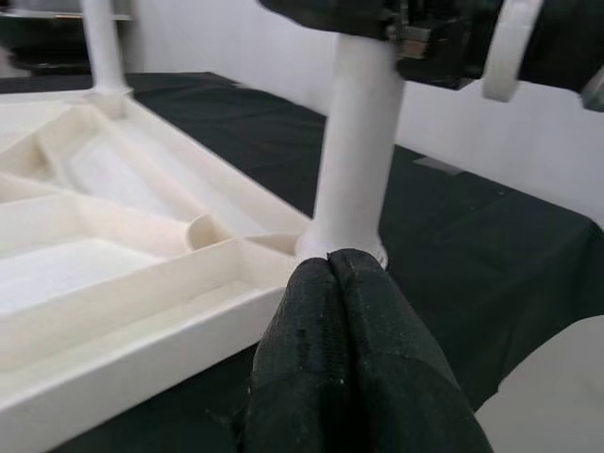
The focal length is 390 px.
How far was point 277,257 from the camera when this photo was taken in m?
0.24

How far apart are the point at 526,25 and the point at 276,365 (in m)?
0.15

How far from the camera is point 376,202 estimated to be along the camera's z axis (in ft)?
0.79

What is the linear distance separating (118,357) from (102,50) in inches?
18.85

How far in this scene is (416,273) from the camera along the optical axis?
11.98 inches

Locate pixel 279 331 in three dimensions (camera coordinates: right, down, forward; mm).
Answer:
(-4, 19, 68)

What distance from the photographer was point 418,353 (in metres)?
0.06

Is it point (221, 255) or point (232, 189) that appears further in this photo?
point (232, 189)

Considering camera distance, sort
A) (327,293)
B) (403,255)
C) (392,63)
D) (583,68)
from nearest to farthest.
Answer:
(327,293) < (583,68) < (392,63) < (403,255)

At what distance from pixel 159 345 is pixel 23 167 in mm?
301

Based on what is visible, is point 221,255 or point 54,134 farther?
point 54,134

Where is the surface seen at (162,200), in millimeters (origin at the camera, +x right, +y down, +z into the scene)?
(-126, -23, 345)

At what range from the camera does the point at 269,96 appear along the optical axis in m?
0.80

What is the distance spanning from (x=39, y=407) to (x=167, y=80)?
0.81 meters

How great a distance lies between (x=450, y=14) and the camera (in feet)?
0.51

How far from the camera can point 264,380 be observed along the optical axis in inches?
2.40

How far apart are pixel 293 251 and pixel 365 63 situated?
12.9 cm

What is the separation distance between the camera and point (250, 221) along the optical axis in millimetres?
324

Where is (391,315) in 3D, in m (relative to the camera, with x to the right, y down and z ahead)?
(0.016, 0.016, 0.068)

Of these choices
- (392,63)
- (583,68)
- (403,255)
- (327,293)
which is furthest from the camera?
(403,255)

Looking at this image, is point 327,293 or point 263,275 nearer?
point 327,293

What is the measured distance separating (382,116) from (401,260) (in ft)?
0.47

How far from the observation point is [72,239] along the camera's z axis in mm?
281
